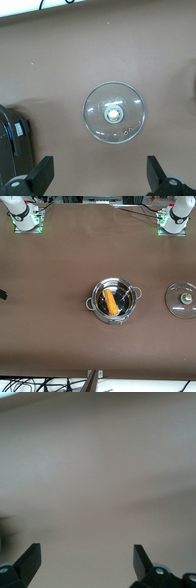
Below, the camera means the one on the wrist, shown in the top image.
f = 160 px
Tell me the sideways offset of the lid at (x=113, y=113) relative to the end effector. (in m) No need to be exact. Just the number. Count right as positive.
0.02

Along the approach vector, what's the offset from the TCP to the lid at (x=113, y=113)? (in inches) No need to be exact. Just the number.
15

